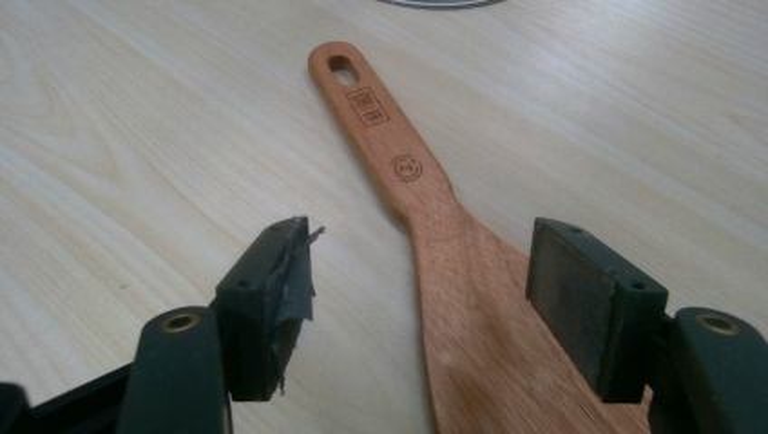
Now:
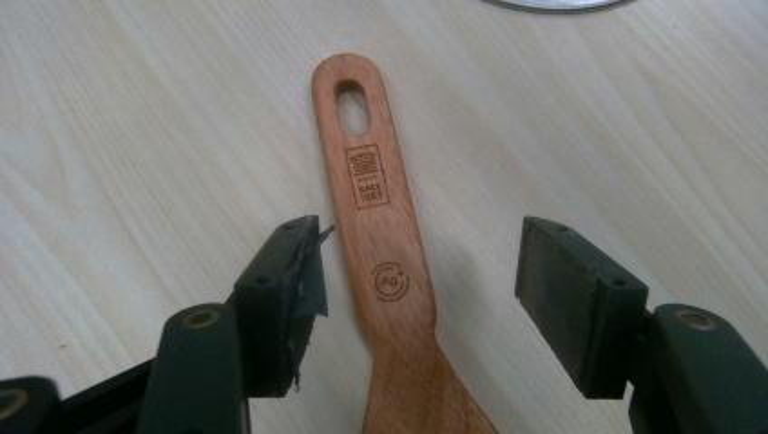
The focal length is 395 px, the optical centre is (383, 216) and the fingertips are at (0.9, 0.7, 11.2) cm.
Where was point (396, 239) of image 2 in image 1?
[402, 140]
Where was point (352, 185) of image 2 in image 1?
[357, 113]
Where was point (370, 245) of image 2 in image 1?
[382, 146]
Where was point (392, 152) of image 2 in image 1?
[381, 90]
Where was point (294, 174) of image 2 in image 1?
[307, 126]
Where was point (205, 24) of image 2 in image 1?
[216, 49]
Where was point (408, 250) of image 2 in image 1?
[413, 145]
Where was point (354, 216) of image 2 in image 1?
[364, 131]
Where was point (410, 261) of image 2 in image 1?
[417, 152]
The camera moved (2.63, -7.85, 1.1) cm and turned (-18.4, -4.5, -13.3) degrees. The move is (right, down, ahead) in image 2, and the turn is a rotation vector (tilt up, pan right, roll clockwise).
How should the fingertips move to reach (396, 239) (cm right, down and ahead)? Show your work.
Match in image 1: (402, 140)
Lens distortion: small
With the camera's turn undone = (402, 140) rotated by (18.4, 4.5, 13.3) degrees = (473, 6)
Shift in y = 6 - 239 = -233 px
Pixels from centre = 6 - 216 = -210 px
Depth = (focal length * move down - pixels from centre * move ahead) / shift = (395 * (-7.85) - (-210) * 1.1) / (-233) = (-3100.75 - (-231)) / (-233) = -2869.75 / (-233) = 12.3 cm
Right of the camera = (x - centre x) * depth / focal length = (396 - 383) * 12.3 / 395 = 0.4 cm
Down from the camera = (y - centre y) * depth / focal length = (239 - 216) * 12.3 / 395 = 0.7 cm
Offset = (right, down, depth) - fingertips = (0.4, 0.7, 12.3) - (0.9, 0.7, 11.2) = (-0.5, 0.0, 1.1) cm
Between the fingers? maybe
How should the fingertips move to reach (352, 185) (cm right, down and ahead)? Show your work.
Match in image 1: (357, 113)
Lens distortion: small
With the camera's turn undone = (357, 113) rotated by (18.4, 4.5, 13.3) degrees = (431, -40)
Shift in y = -40 - 185 = -225 px
Pixels from centre = -40 - 216 = -256 px
Depth = (focal length * move down - pixels from centre * move ahead) / shift = (395 * (-7.85) - (-256) * 1.1) / (-225) = (-3100.75 - (-281.6)) / (-225) = -2819.15 / (-225) = 12.5 cm
Right of the camera = (x - centre x) * depth / focal length = (352 - 383) * 12.5 / 395 = -1.0 cm
Down from the camera = (y - centre y) * depth / focal length = (185 - 216) * 12.5 / 395 = -1.0 cm
Offset = (right, down, depth) - fingertips = (-1.0, -1.0, 12.5) - (0.9, 0.7, 11.2) = (-1.9, -1.7, 1.3) cm
Between the fingers? no
